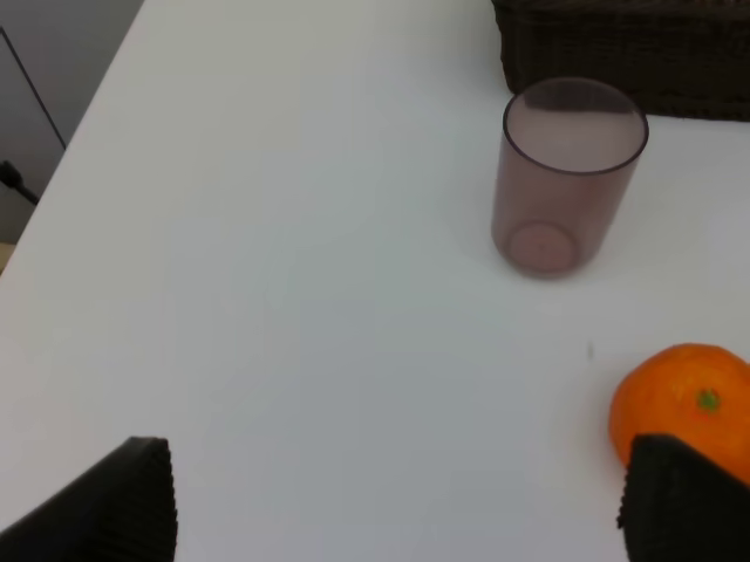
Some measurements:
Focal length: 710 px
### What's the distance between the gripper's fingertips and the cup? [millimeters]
243mm

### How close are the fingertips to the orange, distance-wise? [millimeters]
234mm

